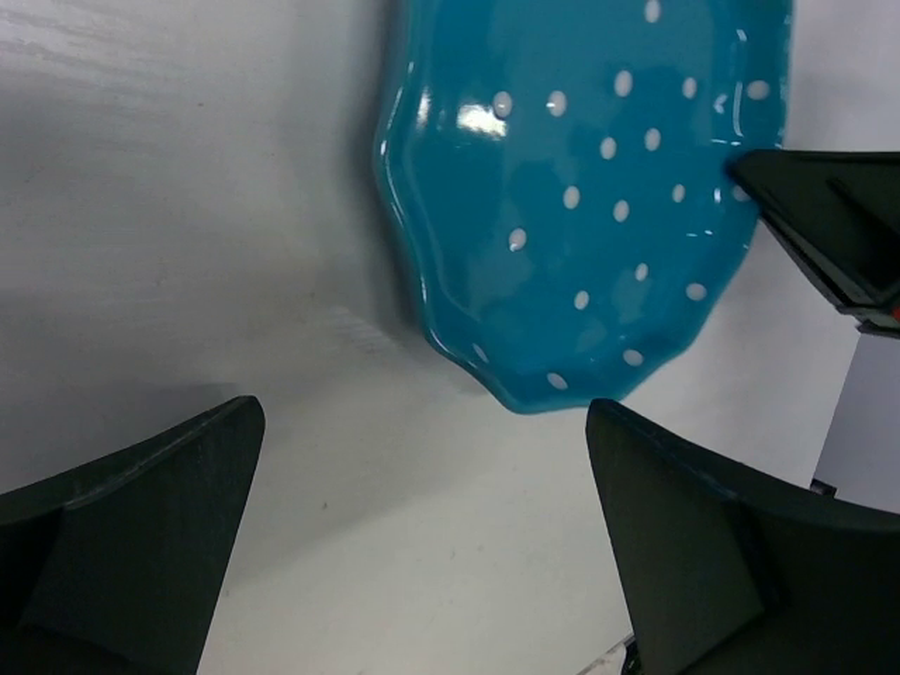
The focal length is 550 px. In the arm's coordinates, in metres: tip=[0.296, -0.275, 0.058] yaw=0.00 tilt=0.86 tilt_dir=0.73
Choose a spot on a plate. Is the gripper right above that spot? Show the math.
Plate: at (591, 211)
Going straight down, the gripper lands at: (354, 370)
Error right in the image ≈ 0.093 m
Error up in the image ≈ 0.044 m
Image right, in the arm's axes = (cos(yaw), sin(yaw)) = (cos(0.00), sin(0.00)) = (1.000, 0.000)
Image up, in the arm's axes = (-sin(yaw), cos(yaw)) = (0.000, 1.000)
Move = error right × image right + error up × image up = 0.093 × (1.000, 0.000) + 0.044 × (0.000, 1.000) = (0.093, 0.044) m
Target = tip + move = (0.296, -0.275) + (0.093, 0.044) = (0.389, -0.231) m
Distance to move = √(0.093² + 0.044²) = 0.103 m
Lined up (within 0.02 m)? 0.103 ≥ 0.02, so no
